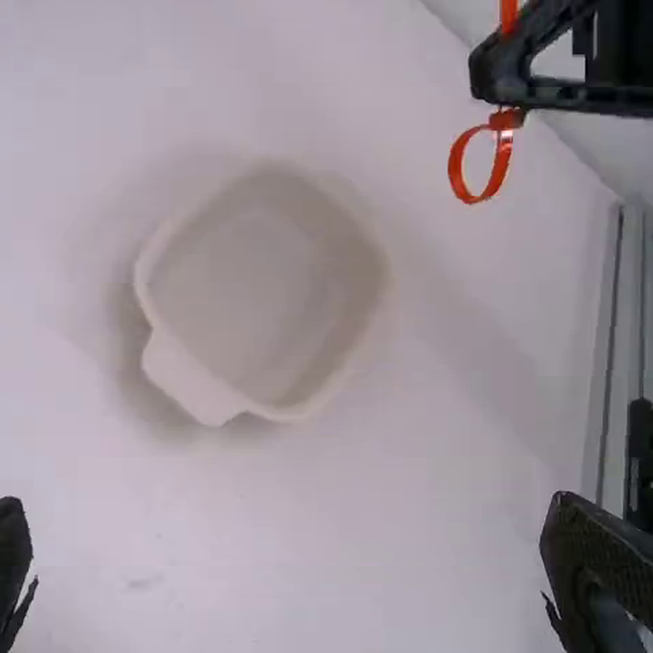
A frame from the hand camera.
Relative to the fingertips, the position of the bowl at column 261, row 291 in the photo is higher.
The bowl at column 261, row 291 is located 29 cm from the end effector's fingertips.
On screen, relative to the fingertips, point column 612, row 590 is lower.
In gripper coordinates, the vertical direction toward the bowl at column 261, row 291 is down.
